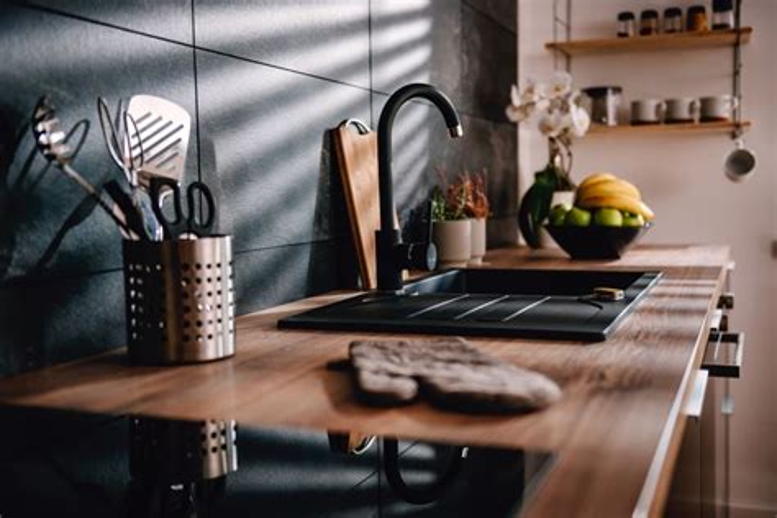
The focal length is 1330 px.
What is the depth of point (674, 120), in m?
3.797
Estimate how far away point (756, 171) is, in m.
3.839
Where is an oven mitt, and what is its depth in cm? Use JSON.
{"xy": [446, 377], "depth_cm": 159.9}
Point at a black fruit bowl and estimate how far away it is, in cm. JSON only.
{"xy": [595, 240], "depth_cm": 297.4}
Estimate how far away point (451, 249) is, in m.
2.822
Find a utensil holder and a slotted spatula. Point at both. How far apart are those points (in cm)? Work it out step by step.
Utensil holder: at (179, 300), depth ≈ 173.3 cm
Slotted spatula: at (159, 136), depth ≈ 190.2 cm
Difference in the image plane ≈ 23.5 cm
Depth difference = 190.2 - 173.3 = 16.9 cm
Distance = sqrt(difference in the image plane^2 + depth difference^2) = sqrt(23.5^2 + 16.9^2) = 28.9 cm
